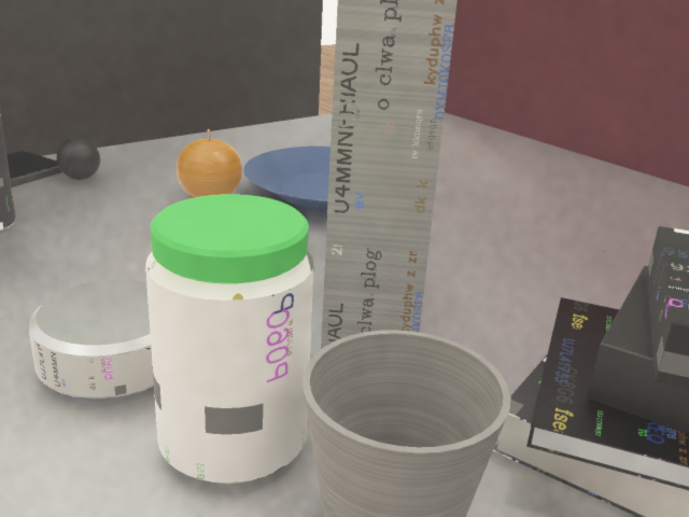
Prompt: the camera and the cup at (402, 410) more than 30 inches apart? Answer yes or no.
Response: No

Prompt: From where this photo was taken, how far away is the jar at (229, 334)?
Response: 11.9 inches

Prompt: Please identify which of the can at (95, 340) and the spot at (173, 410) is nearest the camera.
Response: The spot at (173, 410)

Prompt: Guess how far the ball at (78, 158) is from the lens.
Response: 27.0 inches

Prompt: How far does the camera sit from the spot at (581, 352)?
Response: 15.5 inches

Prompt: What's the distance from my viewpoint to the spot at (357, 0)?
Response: 13.3 inches

